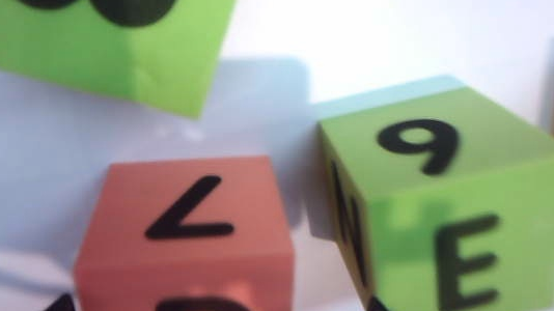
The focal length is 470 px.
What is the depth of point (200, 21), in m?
0.085
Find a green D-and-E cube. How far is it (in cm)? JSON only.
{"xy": [450, 192], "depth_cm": 11.2}
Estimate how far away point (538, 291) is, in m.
0.129
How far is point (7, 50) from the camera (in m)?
0.083
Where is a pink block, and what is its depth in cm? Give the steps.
Location: (184, 270)
Opposite edges: (76, 264), (293, 264)
Size in the image = 293 - 76 = 217 px
Actual size: about 5.0 cm
Depth = focal length * actual size / size in the image = 470 * 5.0 / 217 = 10.8 cm
